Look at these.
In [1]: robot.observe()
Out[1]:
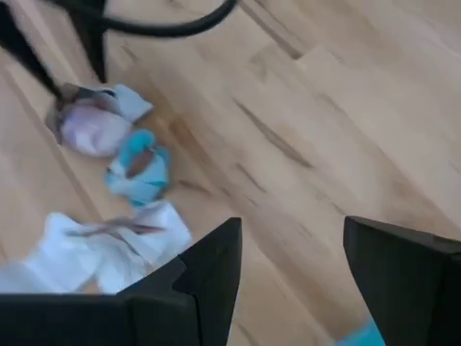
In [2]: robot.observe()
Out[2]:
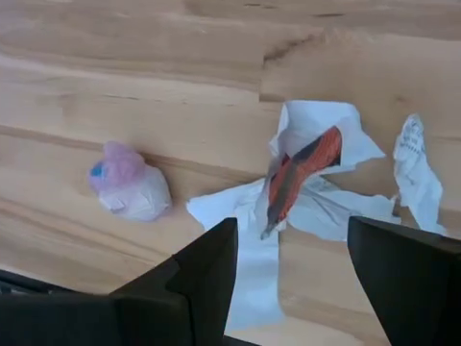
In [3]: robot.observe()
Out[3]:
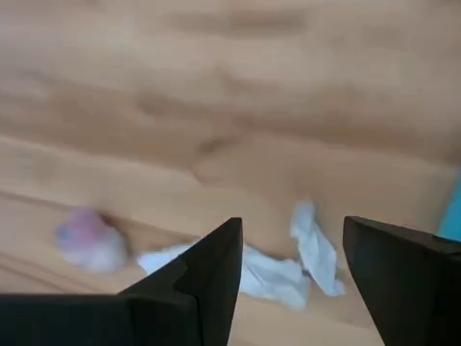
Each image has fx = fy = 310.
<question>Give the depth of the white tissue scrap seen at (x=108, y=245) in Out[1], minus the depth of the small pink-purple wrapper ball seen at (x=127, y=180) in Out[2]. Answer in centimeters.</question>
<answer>5.1 cm.</answer>
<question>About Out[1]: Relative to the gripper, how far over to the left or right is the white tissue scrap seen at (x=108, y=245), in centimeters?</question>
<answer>Left 13.0 cm.</answer>
